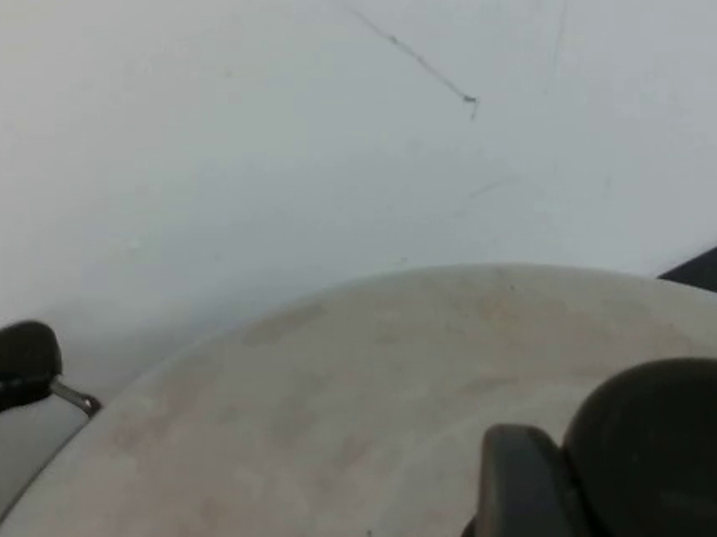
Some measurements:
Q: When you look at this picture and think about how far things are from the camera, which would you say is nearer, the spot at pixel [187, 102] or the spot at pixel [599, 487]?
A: the spot at pixel [599, 487]
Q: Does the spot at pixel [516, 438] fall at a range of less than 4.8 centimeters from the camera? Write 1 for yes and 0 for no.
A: 0
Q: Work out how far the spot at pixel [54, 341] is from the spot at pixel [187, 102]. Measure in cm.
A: 8.1 centimeters
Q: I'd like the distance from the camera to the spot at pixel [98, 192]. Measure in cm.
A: 29.5 centimeters
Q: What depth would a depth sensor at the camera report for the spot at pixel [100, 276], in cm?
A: 31.1 centimeters
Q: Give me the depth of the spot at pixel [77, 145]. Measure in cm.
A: 28.3 centimeters
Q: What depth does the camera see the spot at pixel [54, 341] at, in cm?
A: 27.4 centimeters
